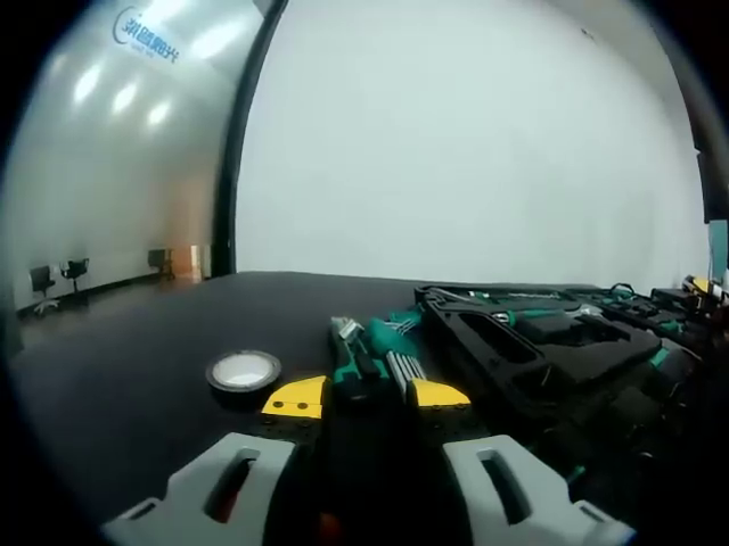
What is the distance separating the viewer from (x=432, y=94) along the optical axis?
541mm

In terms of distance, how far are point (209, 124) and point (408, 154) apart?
55.8 cm

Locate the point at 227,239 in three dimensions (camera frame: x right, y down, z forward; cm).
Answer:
(-41.1, -9.8, 60.7)

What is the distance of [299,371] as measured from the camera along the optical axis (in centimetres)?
15.5

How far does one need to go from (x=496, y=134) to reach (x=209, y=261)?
90.9 centimetres

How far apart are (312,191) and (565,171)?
81.0 cm

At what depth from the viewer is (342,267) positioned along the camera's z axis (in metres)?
0.628

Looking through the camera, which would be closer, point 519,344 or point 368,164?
point 519,344

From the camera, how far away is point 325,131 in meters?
0.573

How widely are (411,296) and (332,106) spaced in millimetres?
560

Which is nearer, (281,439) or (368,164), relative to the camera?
(281,439)

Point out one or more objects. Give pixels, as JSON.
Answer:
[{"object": "black table", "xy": [137, 341]}, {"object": "black toolbox", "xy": [534, 347]}]

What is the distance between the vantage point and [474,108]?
541 mm

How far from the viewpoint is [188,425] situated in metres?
0.080

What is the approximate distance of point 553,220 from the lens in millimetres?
582

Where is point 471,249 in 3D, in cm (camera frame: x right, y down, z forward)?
(27.1, -6.4, 60.9)

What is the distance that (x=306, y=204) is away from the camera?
60.6 centimetres

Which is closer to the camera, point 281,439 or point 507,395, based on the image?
point 281,439
